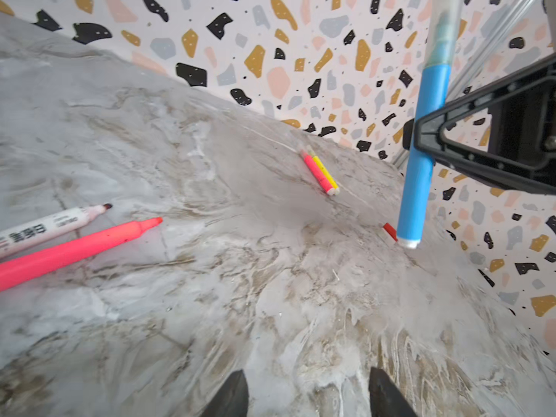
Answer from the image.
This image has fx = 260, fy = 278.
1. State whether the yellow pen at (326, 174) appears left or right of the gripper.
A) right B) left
A)
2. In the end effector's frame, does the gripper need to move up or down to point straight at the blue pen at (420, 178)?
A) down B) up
B)
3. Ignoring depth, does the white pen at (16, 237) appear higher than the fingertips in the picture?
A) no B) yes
B)
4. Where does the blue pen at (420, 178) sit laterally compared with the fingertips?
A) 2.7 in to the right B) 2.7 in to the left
A)
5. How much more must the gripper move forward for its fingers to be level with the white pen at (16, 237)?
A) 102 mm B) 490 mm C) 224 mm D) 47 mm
A)
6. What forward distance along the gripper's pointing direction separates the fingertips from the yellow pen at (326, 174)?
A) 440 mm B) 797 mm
A)
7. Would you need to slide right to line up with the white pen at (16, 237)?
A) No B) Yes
A)
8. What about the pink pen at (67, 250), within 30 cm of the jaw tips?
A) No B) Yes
B)
